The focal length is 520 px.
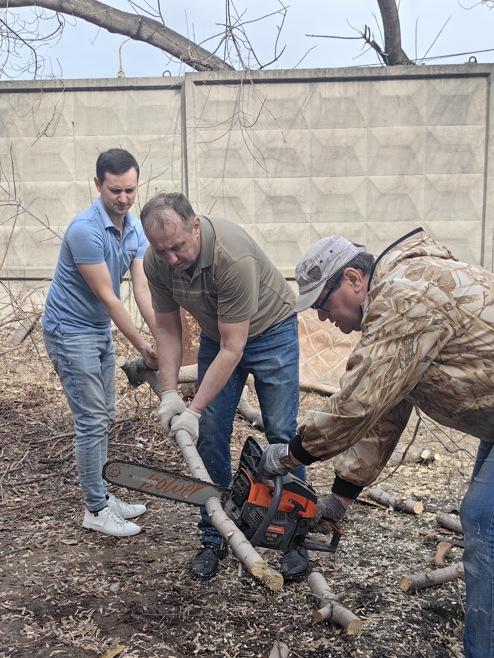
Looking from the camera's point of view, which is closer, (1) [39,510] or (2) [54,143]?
(1) [39,510]

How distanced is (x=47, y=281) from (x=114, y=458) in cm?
404

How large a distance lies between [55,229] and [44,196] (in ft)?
1.55

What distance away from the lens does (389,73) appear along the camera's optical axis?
21.3 ft

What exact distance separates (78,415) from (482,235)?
5727 millimetres

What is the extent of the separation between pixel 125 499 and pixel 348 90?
559 cm

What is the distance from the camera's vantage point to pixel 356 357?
1629 mm

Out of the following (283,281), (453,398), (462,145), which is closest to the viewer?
(453,398)

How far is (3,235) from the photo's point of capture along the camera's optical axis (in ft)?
23.5

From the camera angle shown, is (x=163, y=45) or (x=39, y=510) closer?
(x=39, y=510)

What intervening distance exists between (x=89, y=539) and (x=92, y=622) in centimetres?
76

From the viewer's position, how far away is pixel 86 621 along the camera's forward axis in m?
2.19

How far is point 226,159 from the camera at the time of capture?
6.77 metres

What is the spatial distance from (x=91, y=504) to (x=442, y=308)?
7.27 ft

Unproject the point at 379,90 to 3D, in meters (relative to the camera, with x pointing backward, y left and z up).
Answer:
(-6.53, -1.68, 3.02)

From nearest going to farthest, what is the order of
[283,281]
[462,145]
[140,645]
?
[140,645], [283,281], [462,145]

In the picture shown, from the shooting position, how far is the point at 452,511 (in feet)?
10.5

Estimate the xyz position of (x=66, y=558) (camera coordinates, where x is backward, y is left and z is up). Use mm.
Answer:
(-2705, 942, -1202)

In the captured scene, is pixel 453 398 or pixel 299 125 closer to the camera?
pixel 453 398

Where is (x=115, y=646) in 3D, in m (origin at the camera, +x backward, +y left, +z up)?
(-2.03, 0.52, -1.25)

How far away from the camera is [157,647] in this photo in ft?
6.70

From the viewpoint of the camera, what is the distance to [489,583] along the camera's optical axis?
1.53 meters

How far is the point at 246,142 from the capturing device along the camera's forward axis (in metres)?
6.69
